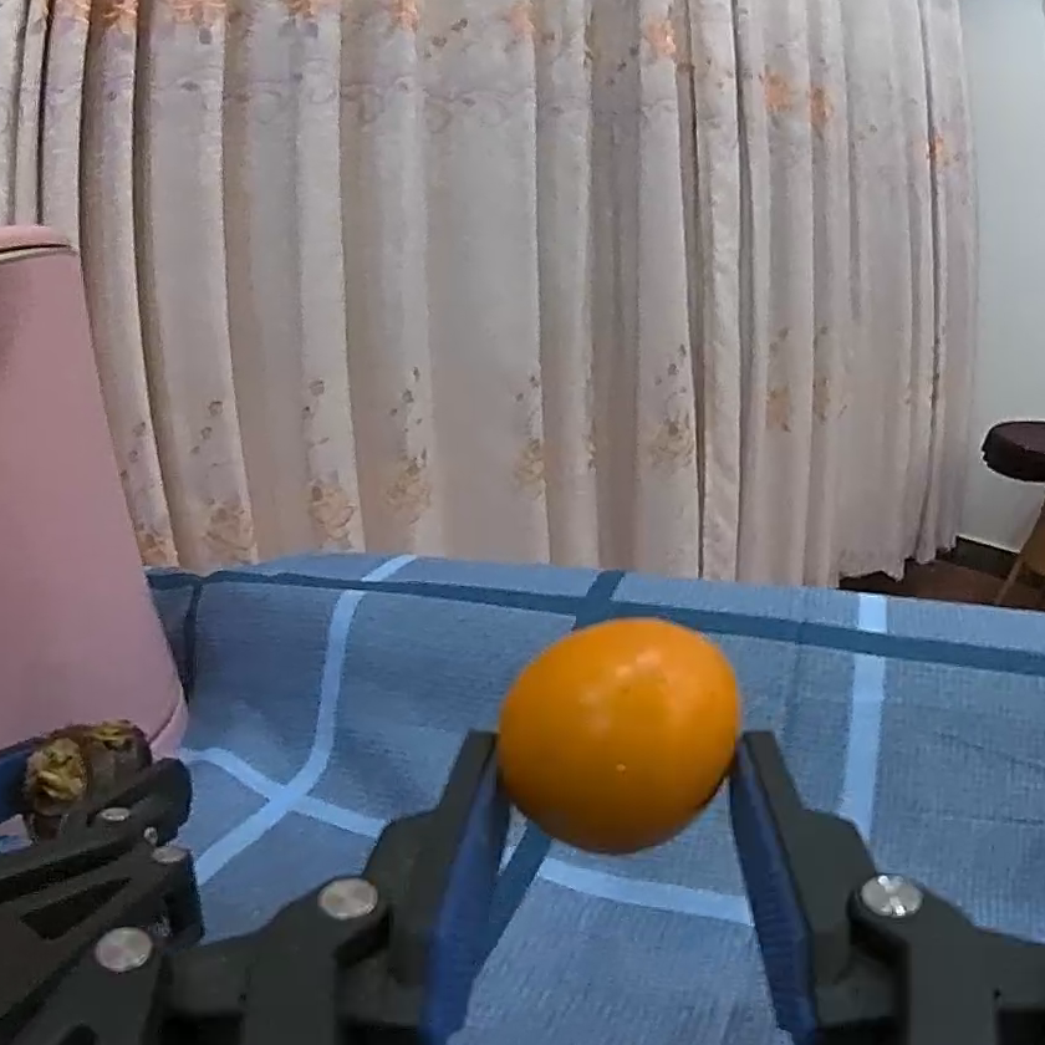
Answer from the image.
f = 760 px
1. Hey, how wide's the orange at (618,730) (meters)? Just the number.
0.034
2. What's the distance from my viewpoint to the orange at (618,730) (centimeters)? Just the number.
10.4
